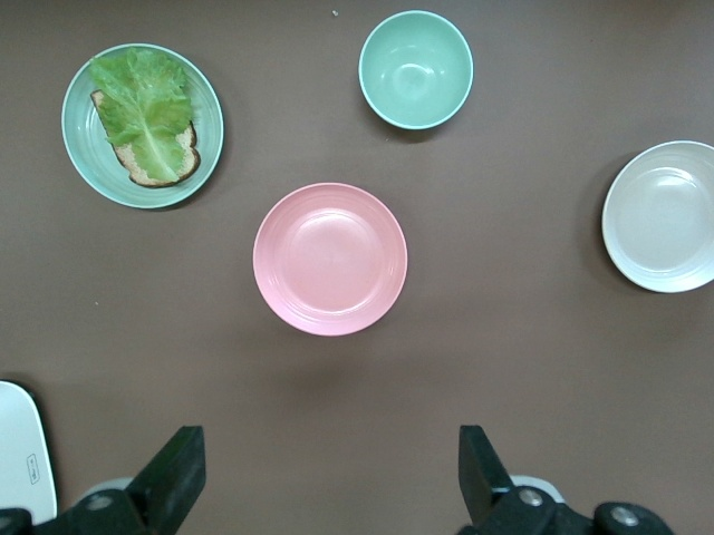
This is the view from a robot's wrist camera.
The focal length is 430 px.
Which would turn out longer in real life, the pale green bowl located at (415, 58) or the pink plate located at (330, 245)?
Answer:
The pink plate.
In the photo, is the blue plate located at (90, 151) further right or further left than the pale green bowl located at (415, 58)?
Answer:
Left.
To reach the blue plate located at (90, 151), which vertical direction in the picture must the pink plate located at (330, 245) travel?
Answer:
Up.
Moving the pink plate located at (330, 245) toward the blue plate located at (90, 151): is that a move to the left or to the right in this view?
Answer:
Left.
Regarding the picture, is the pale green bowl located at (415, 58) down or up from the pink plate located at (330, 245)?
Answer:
Up.
